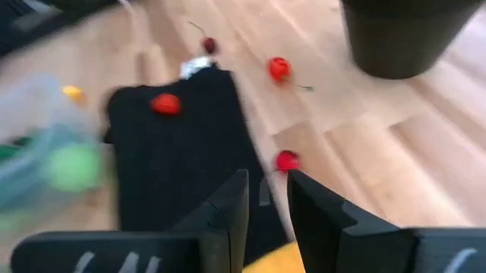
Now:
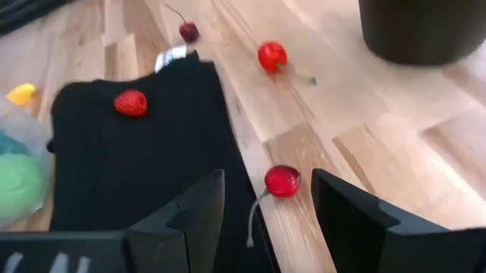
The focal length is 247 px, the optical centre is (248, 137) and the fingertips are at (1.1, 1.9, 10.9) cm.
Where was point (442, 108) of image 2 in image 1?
[404, 110]
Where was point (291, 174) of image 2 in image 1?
[293, 156]
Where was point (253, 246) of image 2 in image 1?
[264, 206]
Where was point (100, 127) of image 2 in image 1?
[145, 123]
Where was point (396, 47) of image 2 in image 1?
[375, 63]
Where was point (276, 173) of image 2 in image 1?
[282, 156]
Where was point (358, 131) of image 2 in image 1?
[343, 127]
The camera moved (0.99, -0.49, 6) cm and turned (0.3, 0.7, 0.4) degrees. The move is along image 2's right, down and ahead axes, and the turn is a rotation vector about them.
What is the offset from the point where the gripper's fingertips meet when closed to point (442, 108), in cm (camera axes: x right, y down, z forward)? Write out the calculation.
In image 1: (404, 110)
Lens distortion: small
Corrected for the turn = (404, 110) rotated by (-0.3, -0.7, -0.4) degrees = (400, 110)
Disparity in x = 400 - 442 = -42 px
Pixels from centre = 400 - 248 = 152 px
Depth = (focal length · move right - pixels from centre · move ahead) / disparity = (247 · 0.99 - 152 · 6) / (-42) = (244.53 - 912) / (-42) = -667.47 / (-42) = 15.9 cm
Right of the camera ≈ 12.7 cm
Down from the camera ≈ -1.9 cm
Offset = (right, down, depth) - fingertips = (12.7, -1.9, 15.9) - (1.1, 1.9, 10.9) = (11.6, -3.8, 5.0) cm
Between the fingers? no
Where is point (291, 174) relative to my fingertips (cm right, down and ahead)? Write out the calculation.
In image 1: (293, 156)
Lens distortion: small
Corrected for the turn = (293, 156) rotated by (-0.3, -0.7, -0.4) degrees = (290, 157)
Disparity in y = 157 - 174 = -17 px
Pixels from centre = 157 - 137 = 20 px
Depth = (focal length · move down - pixels from centre · move ahead) / disparity = (247 · (-0.49) - 20 · 6) / (-17) = (-121.03 - 120) / (-17) = -241.03 / (-17) = 14.2 cm
Right of the camera = (x - centre x) · depth / focal length = (291 - 248) · 14.2 / 247 = 2.5 cm
Down from the camera = (y - centre y) · depth / focal length = (174 - 137) · 14.2 / 247 = 2.1 cm
Offset = (right, down, depth) - fingertips = (2.5, 2.1, 14.2) - (1.1, 1.9, 10.9) = (1.4, 0.2, 3.3) cm
Between the fingers? no
